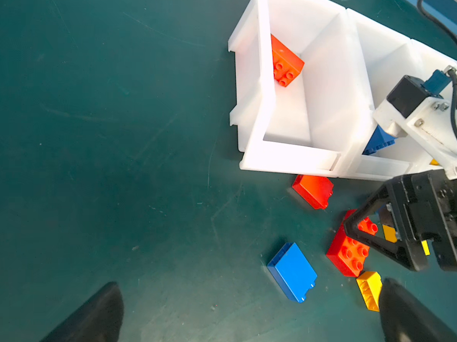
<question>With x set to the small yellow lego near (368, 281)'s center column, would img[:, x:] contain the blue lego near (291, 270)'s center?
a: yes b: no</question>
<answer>b</answer>
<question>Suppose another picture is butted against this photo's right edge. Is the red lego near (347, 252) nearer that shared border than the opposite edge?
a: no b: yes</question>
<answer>b</answer>
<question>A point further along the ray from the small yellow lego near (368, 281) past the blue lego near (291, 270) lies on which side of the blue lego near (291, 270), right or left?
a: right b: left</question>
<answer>b</answer>
